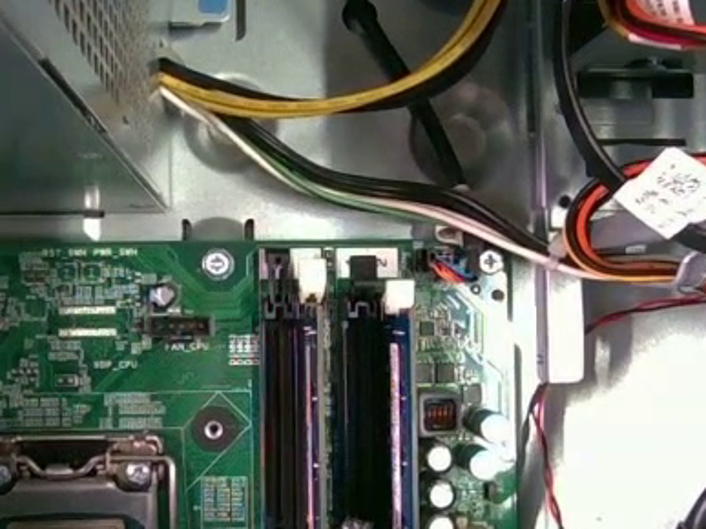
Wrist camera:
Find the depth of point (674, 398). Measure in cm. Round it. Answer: 22 centimeters
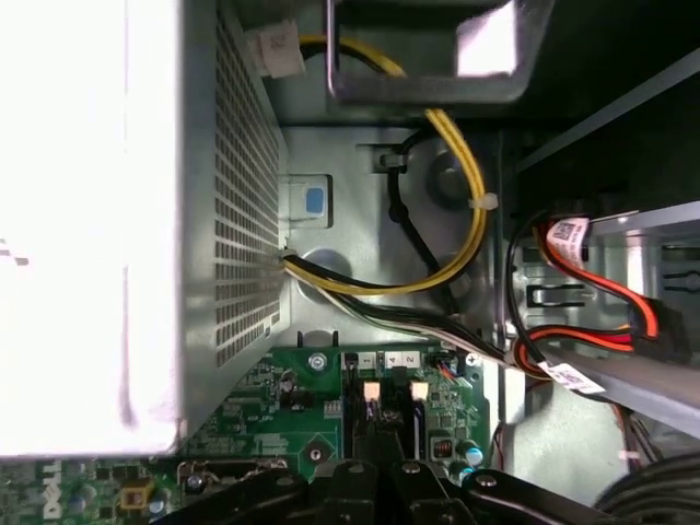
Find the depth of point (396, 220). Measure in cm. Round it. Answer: 21 centimeters
